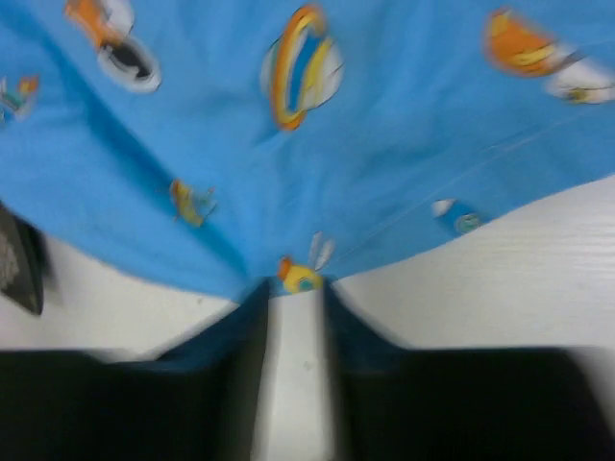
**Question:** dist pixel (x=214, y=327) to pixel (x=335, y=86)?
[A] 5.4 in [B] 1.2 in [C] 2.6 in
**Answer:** A

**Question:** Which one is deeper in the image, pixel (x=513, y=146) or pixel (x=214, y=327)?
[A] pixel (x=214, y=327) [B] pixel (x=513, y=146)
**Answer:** B

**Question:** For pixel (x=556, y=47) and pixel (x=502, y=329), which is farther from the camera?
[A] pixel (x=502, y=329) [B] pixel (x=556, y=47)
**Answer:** A

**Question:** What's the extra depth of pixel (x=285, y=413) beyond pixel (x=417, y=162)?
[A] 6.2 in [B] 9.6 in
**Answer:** A

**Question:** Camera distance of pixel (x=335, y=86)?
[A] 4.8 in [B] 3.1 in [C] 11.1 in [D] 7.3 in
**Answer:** D

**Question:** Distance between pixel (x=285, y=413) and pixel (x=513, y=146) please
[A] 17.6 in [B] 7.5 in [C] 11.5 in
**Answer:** C

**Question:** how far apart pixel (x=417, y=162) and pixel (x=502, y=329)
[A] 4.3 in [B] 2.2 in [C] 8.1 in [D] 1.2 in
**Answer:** A

